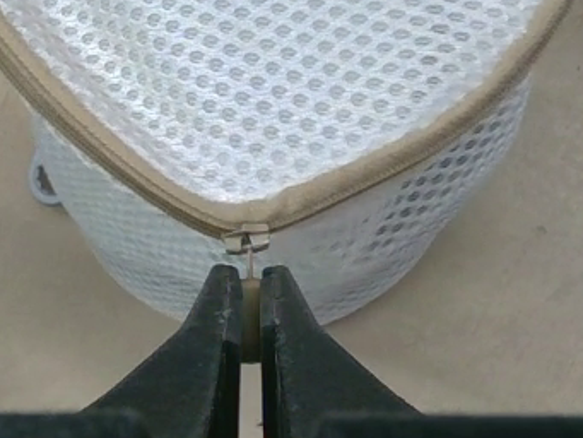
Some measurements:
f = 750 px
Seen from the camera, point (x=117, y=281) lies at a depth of 31 cm.
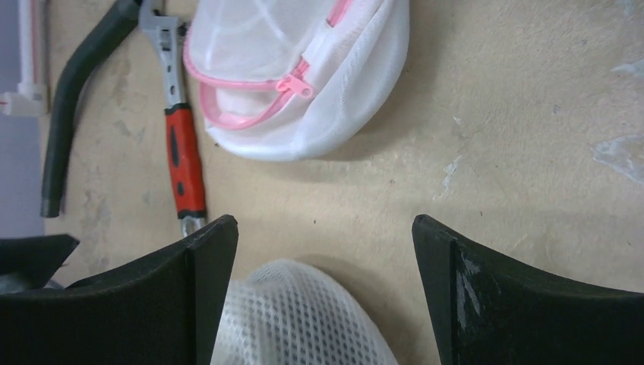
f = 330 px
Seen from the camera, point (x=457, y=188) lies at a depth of 19 cm.
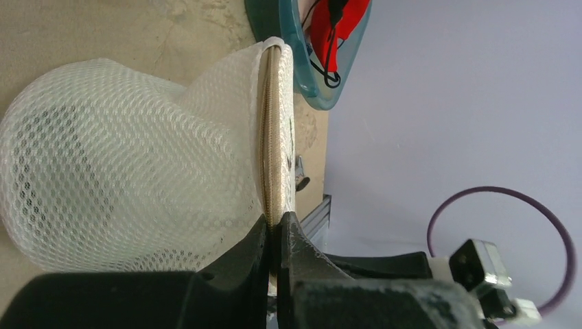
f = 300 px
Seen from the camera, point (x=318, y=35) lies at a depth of 41 cm.
